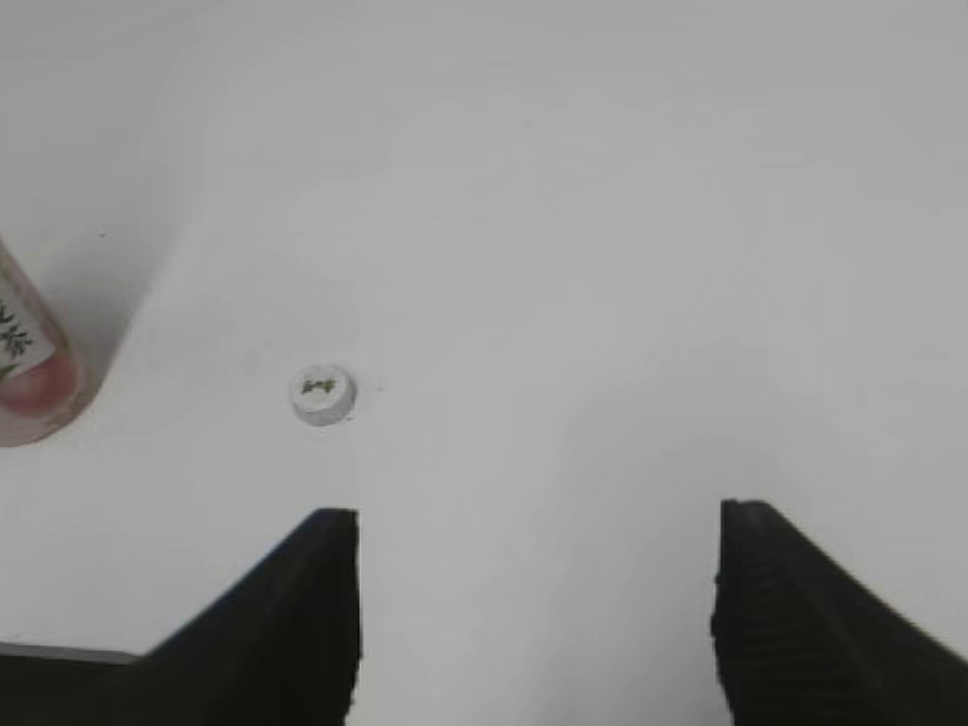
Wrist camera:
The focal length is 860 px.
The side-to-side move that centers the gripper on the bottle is twenty-one centimetres left.
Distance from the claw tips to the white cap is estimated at thirty centimetres.
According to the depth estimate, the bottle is thirty-eight centimetres from the camera.
